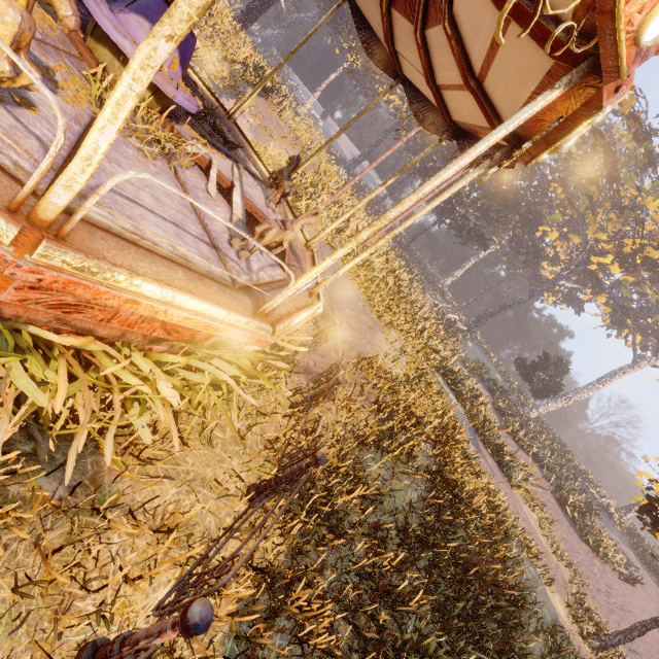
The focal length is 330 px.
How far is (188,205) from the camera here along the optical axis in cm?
375

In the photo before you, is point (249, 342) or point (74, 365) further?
point (249, 342)

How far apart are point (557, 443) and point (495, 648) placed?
1345 inches

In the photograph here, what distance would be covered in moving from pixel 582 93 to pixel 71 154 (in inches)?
170

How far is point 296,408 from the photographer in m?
5.76

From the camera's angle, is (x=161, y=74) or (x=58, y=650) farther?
(x=161, y=74)

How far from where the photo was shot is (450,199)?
3731 centimetres

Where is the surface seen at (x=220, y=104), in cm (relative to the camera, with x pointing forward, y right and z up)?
(759, -250, 518)

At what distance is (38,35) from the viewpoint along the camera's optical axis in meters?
3.13

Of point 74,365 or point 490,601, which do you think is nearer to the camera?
point 74,365

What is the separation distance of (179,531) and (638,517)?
11588 millimetres

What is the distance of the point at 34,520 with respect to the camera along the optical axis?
2.55 meters

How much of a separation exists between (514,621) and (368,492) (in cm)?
336

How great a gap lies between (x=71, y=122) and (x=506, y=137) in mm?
4745

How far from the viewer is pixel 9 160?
6.74ft

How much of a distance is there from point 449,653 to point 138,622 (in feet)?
12.9

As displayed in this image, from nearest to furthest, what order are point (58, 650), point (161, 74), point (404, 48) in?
point (58, 650)
point (161, 74)
point (404, 48)

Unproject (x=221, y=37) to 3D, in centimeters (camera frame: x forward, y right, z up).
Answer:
(1895, -619, 1679)

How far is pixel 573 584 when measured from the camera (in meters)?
11.2

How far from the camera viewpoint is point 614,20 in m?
1.90

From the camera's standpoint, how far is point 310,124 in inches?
2064

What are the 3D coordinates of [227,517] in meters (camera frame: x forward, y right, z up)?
(3.90, -1.21, -2.22)

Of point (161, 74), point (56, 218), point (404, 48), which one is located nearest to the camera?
point (56, 218)
